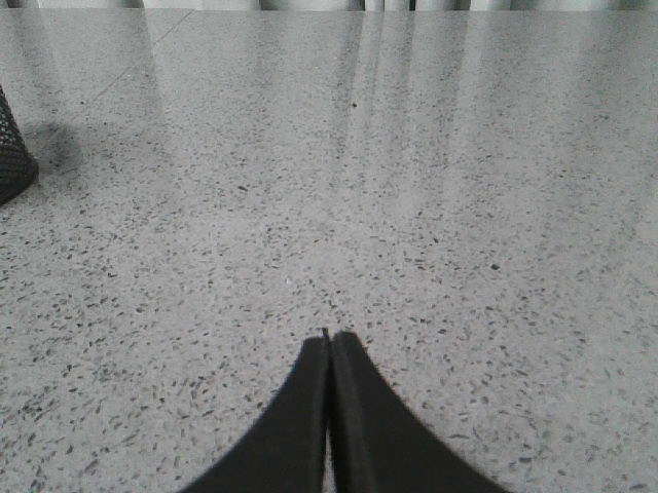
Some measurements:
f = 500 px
Q1. Check which of the spot at (x=196, y=297) and the spot at (x=536, y=415) is farther from the camera. Tell me briefly.
A1. Looks like the spot at (x=196, y=297).

Q2. What's the range from the camera to the spot at (x=265, y=304)? Tell me briefly.
A2. 7.4 inches or so.

Q3. please estimate depth for the spot at (x=317, y=402)
Tell me briefly.
A3. About 3.3 inches.

Q4. What's the camera depth reading for the spot at (x=637, y=460)? Tell me briefly.
A4. About 5.5 inches from the camera.

Q5. Where along the depth axis is the spot at (x=243, y=177), counting from the camera? Answer in a sentence.
A5. The depth is 10.5 inches.

Q6. camera to the spot at (x=594, y=432) distance pls
Tell me briefly.
A6. 5.8 inches from the camera.

